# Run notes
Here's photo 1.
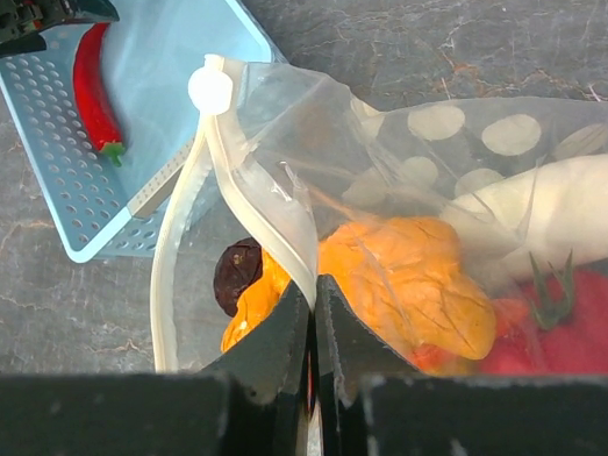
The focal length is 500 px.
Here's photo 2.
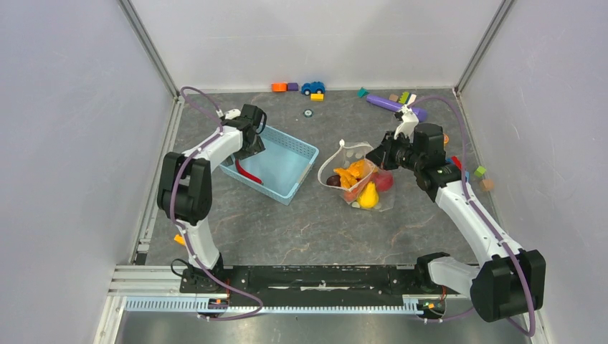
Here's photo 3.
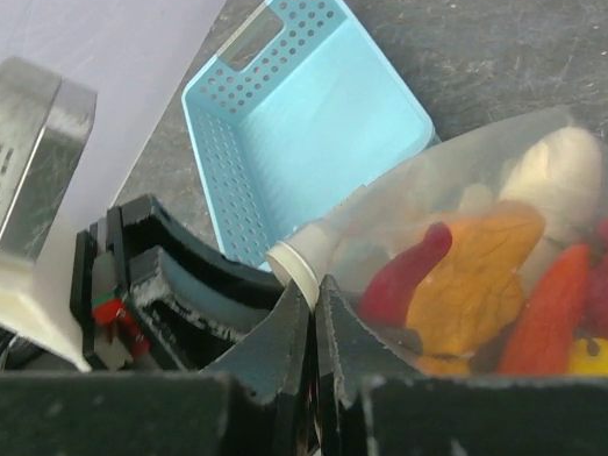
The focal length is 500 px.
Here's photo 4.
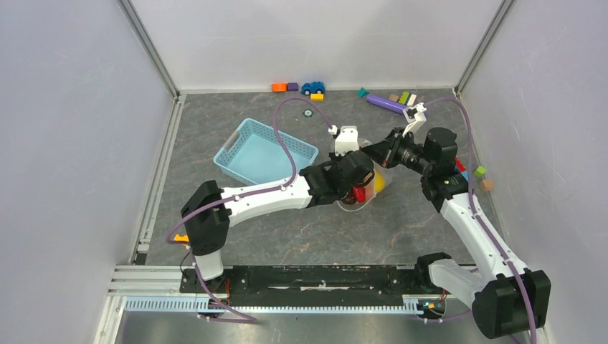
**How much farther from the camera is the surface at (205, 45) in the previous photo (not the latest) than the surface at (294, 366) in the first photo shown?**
0.689 m

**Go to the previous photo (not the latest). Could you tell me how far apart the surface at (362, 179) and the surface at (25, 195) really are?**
0.382 m

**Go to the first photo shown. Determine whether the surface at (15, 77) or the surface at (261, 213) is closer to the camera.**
The surface at (261, 213)

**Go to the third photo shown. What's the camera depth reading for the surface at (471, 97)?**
0.433 m

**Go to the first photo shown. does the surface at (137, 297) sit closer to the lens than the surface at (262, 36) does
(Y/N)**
N

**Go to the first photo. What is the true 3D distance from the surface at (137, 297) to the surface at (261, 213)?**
0.333 m

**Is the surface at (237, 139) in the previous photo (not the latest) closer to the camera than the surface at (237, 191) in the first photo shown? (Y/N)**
N

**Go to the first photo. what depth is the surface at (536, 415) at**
0.032 m

